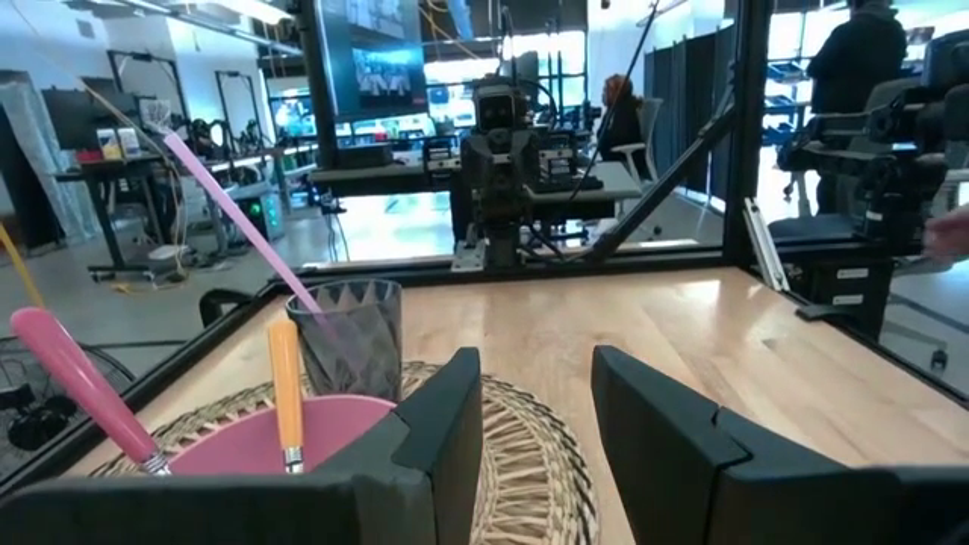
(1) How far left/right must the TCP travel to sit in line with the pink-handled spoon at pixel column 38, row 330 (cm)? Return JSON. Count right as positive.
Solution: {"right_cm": -23.3}
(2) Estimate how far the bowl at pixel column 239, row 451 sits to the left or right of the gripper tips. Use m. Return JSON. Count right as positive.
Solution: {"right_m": -0.162}
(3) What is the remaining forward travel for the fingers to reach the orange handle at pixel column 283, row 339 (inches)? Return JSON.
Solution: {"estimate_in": 8.0}
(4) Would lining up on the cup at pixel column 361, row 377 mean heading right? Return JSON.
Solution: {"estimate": false}
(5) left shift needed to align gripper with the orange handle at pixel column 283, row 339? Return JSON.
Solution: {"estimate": true}
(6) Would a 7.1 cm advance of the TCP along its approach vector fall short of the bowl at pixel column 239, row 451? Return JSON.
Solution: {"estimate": true}
